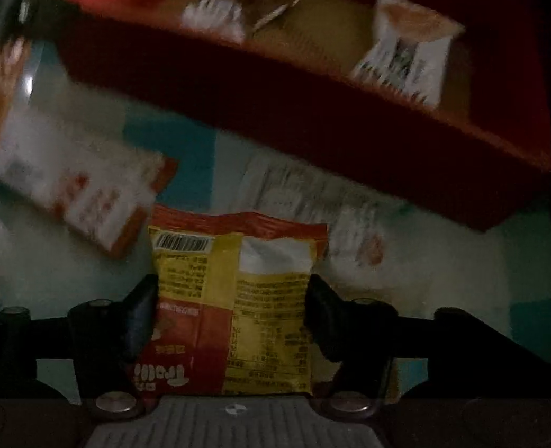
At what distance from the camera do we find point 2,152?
17.9 cm

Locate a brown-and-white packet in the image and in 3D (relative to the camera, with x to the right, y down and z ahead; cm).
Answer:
(231,5), at (-2.7, -14.3, 23.1)

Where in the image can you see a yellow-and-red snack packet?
(236, 275)

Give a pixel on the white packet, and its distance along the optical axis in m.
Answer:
(406, 58), 0.225 m

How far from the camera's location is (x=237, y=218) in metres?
0.147

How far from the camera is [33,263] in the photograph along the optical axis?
177mm

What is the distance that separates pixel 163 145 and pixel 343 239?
0.110 meters

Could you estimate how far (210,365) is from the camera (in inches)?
4.71

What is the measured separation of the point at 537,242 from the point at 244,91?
200mm

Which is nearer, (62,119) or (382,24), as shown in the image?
(62,119)

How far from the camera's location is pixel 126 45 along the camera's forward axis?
179mm

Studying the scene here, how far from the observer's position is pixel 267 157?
0.215m

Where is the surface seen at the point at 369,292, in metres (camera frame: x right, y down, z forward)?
(0.044, 0.032, 0.181)

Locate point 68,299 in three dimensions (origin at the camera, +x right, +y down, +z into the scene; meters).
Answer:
(-0.100, 0.039, 0.173)

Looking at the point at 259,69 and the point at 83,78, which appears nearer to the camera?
the point at 259,69

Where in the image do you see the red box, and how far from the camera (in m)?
(289, 90), 0.171 m

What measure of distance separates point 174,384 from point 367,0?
0.301m

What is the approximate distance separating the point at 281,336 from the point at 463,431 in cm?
8.1

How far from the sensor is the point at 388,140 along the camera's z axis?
0.174 metres

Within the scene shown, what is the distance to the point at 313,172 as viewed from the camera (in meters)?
0.212

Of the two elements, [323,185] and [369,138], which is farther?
[323,185]
